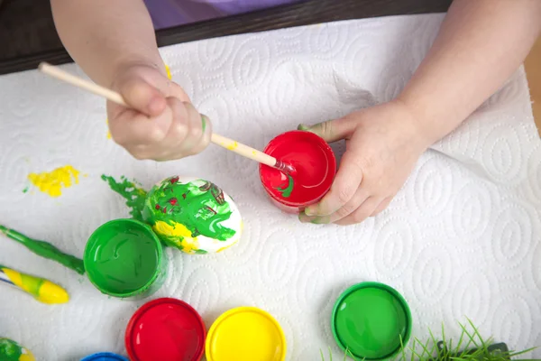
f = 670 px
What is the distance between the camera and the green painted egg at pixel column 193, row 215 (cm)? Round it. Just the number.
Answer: 36
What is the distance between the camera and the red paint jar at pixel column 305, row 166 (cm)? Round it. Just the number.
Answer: 39
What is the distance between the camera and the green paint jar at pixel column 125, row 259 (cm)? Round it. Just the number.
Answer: 38
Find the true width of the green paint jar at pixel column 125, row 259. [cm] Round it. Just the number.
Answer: 5
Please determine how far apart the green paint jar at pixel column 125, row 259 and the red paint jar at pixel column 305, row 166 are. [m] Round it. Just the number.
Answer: 0.12
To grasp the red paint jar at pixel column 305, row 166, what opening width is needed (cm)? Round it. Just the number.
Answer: 4
